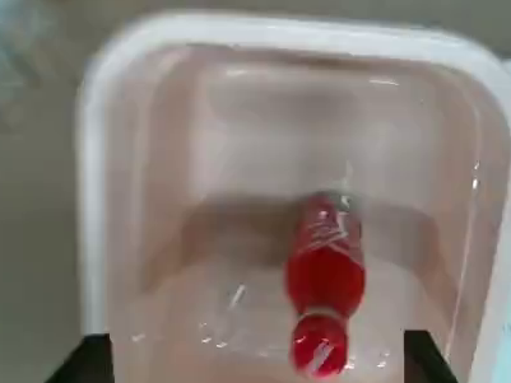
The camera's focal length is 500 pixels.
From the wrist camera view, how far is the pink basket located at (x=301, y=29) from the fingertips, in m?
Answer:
0.147 metres.
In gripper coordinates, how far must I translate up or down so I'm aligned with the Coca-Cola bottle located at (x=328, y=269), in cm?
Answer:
Down by 2.4 centimetres.
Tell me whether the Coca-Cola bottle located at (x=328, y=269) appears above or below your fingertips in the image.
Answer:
Above.
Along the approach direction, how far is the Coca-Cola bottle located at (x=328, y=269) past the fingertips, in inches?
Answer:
5.2 inches.
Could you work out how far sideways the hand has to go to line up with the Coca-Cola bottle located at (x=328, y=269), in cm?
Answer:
Right by 3.1 centimetres.
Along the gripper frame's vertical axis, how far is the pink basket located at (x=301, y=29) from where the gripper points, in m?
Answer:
Up by 0.109 metres.
